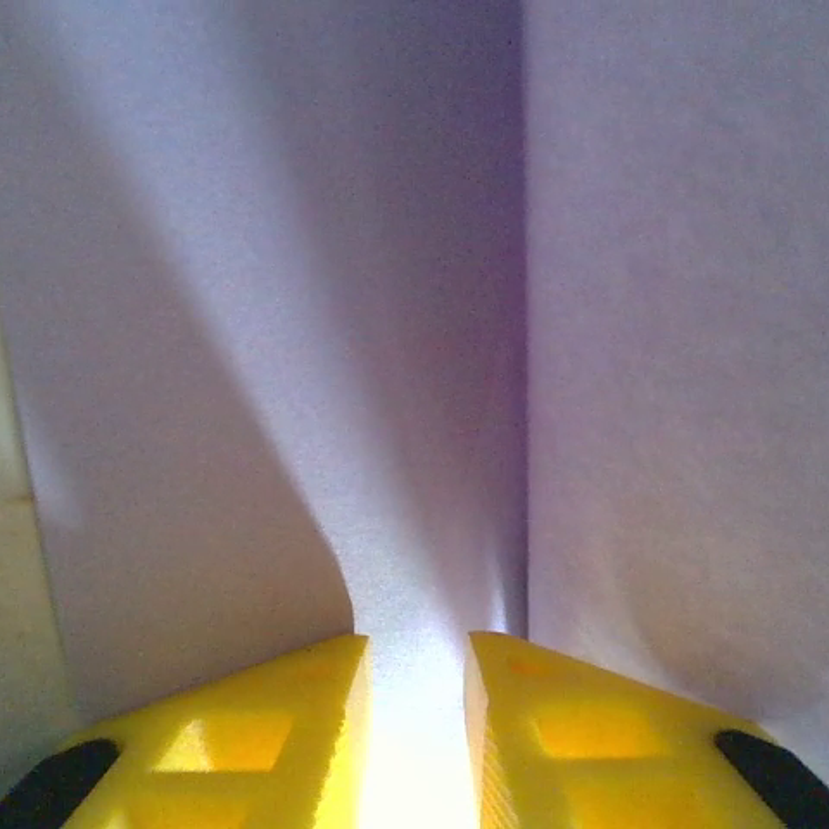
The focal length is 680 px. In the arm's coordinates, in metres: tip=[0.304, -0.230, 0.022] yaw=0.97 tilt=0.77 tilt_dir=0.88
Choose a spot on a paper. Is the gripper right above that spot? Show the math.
Paper: pixel (280, 311)
Spot straight below the gripper: (401, 656)
Gap right in the image ≈ -0.013 m
Gap up in the image ≈ 0.054 m
Image right, in the arm's axes = (cos(yaw), sin(yaw)) = (cos(0.97), sin(0.97)) = (0.565, 0.825)
Image up, in the arm's axes = (-sin(yaw), cos(yaw)) = (-0.825, 0.565)
Move = gap right × image right + gap up × image up = -0.013 × (0.565, 0.825) + 0.054 × (-0.825, 0.565) = (-0.052, 0.020) m
New position = tip + move = (0.304, -0.230) + (-0.052, 0.020) = (0.252, -0.210) m
Length of the move = √((-0.052)² + 0.020²) = 0.056 m
Lined up (within 0.02 m)? 0.056 ≥ 0.02, so no
